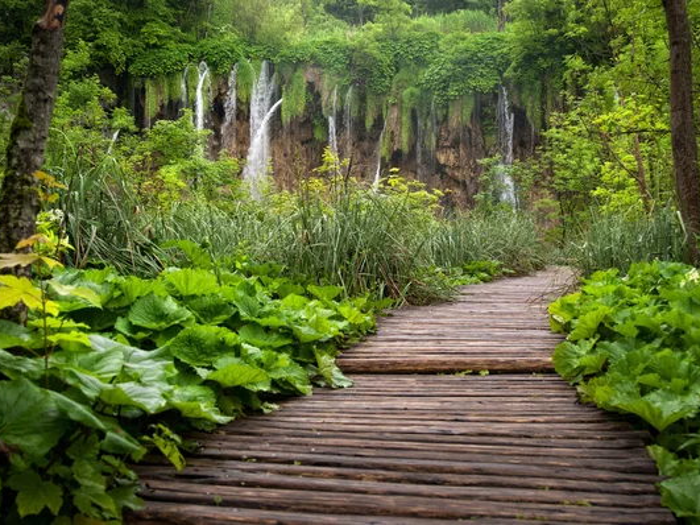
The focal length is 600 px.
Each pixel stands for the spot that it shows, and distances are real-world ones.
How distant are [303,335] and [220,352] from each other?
2.11 feet

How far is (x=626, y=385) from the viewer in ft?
6.69

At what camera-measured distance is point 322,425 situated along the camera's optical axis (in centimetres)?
223

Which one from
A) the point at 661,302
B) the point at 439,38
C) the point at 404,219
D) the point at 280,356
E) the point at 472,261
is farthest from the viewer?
the point at 439,38

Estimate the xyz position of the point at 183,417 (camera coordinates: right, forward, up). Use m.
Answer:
(-0.57, 2.09, -0.53)

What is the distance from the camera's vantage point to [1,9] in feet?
66.2

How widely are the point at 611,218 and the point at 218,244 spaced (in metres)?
3.85

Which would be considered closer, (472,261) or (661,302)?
(661,302)

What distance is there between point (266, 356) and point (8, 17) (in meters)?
23.3

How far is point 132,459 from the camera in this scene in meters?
1.78

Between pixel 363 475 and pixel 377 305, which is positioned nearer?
pixel 363 475

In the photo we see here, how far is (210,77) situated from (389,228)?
60.2 ft

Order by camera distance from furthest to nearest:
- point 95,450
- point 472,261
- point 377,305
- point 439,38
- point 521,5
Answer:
1. point 439,38
2. point 521,5
3. point 472,261
4. point 377,305
5. point 95,450

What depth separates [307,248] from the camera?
4678 mm

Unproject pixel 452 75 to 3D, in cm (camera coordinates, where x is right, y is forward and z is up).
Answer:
(354, 2073, 641)

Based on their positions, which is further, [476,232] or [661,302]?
[476,232]

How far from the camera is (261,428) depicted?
2.21 metres

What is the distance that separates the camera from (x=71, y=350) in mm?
1724

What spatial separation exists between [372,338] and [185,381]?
1854mm

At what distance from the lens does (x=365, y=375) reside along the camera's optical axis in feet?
10.3

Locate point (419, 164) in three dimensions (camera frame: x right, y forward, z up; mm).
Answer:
(2470, 21322, 3469)

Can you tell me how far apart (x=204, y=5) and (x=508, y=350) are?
2502 cm

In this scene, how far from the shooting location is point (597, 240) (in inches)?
211
